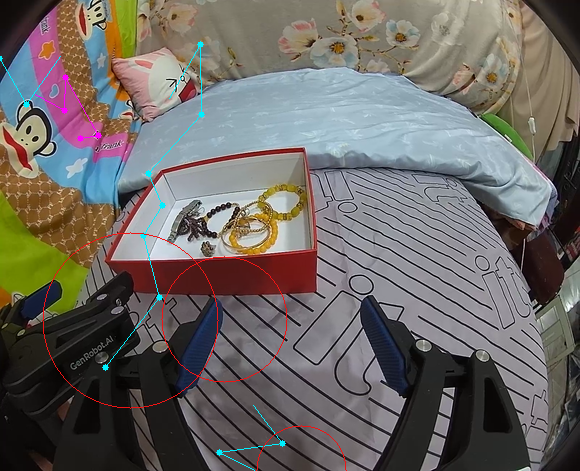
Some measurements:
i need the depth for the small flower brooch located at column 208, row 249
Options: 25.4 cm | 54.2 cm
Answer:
25.4 cm
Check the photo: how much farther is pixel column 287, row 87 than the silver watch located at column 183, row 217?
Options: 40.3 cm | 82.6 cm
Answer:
40.3 cm
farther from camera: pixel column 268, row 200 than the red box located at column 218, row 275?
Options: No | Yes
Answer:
Yes
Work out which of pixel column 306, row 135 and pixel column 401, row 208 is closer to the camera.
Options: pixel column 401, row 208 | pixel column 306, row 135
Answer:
pixel column 401, row 208
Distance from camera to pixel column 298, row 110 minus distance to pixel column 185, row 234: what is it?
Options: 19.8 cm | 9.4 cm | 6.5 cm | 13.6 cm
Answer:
19.8 cm
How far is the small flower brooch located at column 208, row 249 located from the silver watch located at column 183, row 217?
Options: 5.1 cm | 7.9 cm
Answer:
7.9 cm
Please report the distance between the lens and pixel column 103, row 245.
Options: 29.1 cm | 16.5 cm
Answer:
29.1 cm
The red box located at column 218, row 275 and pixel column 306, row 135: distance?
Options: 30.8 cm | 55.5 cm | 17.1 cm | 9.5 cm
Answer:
30.8 cm
